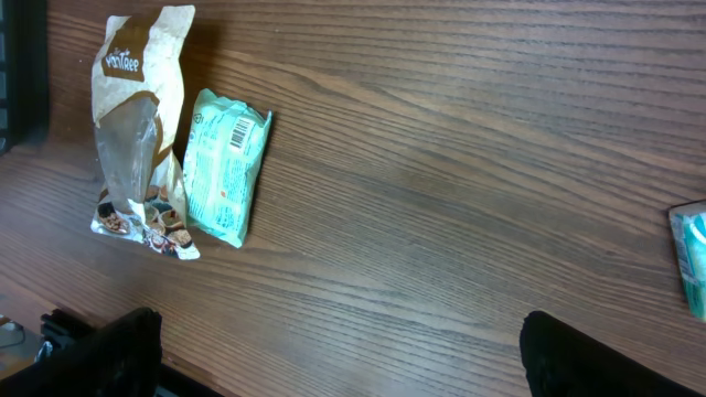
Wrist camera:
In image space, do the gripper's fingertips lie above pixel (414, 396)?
yes
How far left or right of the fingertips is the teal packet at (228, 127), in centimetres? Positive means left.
+10.5
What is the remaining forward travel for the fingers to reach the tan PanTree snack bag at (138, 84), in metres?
0.237
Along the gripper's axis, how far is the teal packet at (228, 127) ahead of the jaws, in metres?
0.232
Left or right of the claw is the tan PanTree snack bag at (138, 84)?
left
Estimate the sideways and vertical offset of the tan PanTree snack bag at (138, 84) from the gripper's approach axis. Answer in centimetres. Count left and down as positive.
+17.9, -3.3
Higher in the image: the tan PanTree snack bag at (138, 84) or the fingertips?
the tan PanTree snack bag at (138, 84)
